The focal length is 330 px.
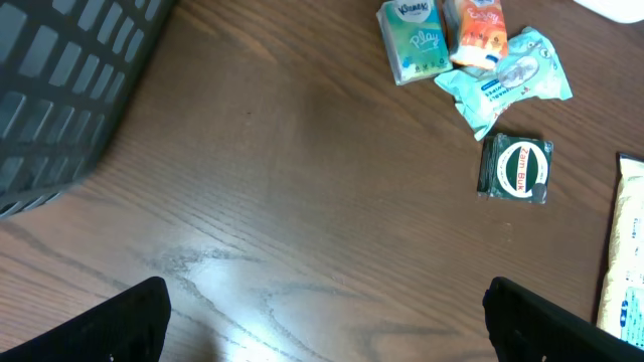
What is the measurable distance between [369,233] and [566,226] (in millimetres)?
222

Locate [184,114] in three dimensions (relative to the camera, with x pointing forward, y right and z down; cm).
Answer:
(30.5, -13.1, -6.3)

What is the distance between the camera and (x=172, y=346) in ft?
1.019

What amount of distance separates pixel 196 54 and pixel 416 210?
0.262 m

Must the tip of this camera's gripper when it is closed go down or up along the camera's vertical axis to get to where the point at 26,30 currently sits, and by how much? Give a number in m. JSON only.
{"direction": "up", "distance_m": 0.103}

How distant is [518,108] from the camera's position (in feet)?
1.132

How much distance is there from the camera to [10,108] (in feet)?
0.522

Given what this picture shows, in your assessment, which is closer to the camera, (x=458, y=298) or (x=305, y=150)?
(x=305, y=150)

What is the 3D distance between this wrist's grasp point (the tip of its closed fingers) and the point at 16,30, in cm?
17.4

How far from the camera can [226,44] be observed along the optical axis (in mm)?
307

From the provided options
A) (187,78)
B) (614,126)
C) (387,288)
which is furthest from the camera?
(614,126)

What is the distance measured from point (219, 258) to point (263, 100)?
158 millimetres

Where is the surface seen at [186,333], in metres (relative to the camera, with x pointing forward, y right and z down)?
(0.312, -0.133, 0.146)

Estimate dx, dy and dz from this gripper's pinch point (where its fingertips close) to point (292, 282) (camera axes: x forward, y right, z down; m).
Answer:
(0.227, -0.031, 0.065)

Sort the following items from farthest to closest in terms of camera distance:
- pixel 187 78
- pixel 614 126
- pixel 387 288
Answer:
pixel 614 126 → pixel 387 288 → pixel 187 78

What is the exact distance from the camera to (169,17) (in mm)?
301

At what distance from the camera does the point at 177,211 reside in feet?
1.007

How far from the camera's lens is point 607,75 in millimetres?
357

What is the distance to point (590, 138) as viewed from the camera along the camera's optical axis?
1.171ft

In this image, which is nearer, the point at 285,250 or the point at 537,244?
the point at 285,250

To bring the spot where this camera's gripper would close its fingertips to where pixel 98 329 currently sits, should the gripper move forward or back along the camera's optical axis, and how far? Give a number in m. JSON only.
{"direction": "back", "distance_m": 0.028}

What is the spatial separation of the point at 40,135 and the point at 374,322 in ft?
1.026

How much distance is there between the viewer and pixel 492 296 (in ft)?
0.301

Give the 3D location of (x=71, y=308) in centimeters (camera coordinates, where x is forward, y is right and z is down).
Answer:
(29.9, -23.4, 11.7)

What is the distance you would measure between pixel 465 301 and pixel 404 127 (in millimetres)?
196

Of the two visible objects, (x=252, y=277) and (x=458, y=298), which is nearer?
(x=252, y=277)

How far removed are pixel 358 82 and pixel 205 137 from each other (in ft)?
0.515
